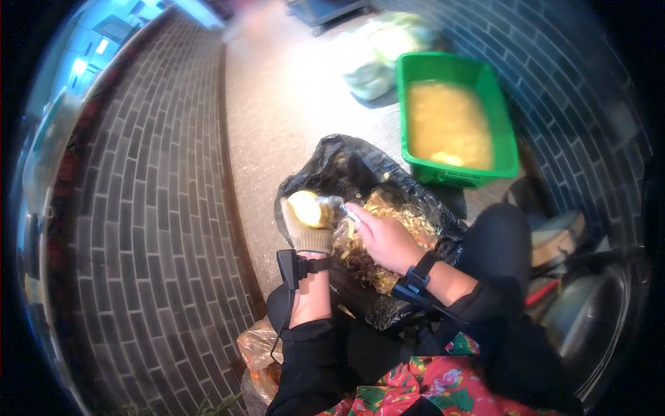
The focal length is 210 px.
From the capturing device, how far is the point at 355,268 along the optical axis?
725mm

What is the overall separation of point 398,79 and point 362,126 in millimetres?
377

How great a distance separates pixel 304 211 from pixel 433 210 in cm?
36.8

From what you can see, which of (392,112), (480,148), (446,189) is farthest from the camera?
(392,112)

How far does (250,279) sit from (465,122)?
1167 mm

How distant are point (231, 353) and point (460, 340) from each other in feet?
2.51

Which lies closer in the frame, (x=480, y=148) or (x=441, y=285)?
(x=441, y=285)

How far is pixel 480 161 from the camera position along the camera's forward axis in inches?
24.52

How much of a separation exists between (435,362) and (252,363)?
49.7 cm

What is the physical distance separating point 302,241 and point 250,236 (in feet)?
2.46

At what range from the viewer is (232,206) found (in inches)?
40.92

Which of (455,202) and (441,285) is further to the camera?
(455,202)

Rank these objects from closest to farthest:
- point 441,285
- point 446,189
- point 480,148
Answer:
1. point 441,285
2. point 480,148
3. point 446,189

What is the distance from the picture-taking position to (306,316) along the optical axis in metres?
0.34

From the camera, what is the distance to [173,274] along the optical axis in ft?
1.85

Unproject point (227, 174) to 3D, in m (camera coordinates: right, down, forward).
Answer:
(-0.632, -0.214, 1.123)

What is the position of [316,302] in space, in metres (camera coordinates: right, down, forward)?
(-0.033, 0.162, 0.352)

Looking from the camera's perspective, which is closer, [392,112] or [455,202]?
[455,202]

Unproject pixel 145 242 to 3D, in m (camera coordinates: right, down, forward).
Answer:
(-0.642, 0.108, 0.501)

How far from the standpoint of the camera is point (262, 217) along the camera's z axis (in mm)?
1027

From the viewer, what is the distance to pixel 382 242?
1.012ft

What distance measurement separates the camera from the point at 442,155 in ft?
2.27

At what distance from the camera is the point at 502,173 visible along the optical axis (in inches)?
20.03
